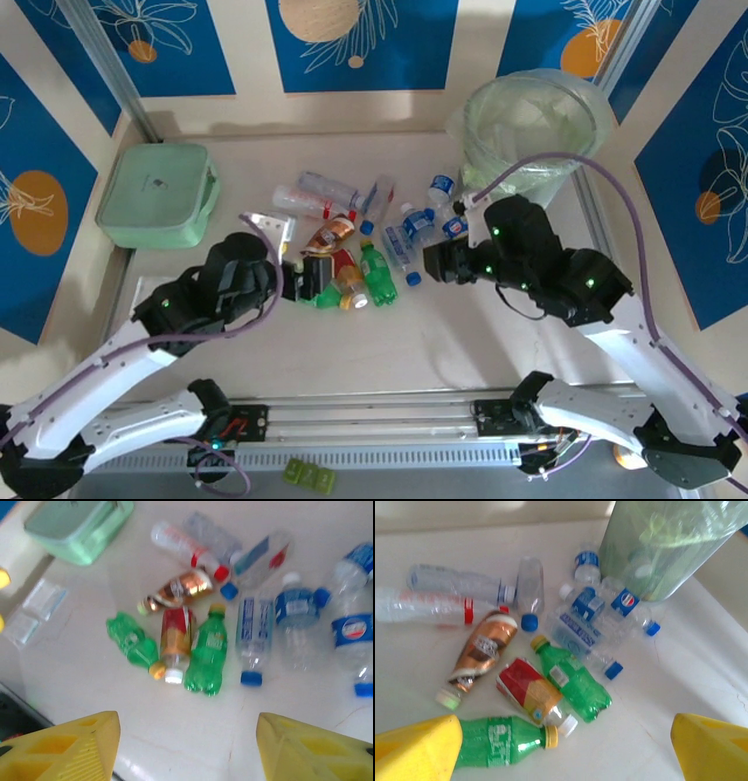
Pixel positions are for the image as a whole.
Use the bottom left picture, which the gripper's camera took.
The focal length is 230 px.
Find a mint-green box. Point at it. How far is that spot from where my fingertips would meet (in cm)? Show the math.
Where the fingertips would meet: at (188, 722), depth ~ 9.4 cm
Mint-green box: at (76, 524), depth ~ 55.8 cm
Ahead = object depth - fingertip depth = 55.8 - 9.4 = 46.4 cm
Right of the fingertips ~ -26.9 cm
Down from the fingertips ~ -32.0 cm
Total distance = sqrt(ahead**2 + right**2 + down**2) = sqrt(46.4**2 + (-26.9)**2 + (-32.0)**2) = 62.5 cm
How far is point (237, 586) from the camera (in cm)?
42.7
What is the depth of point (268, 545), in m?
0.421
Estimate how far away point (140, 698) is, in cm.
42.9
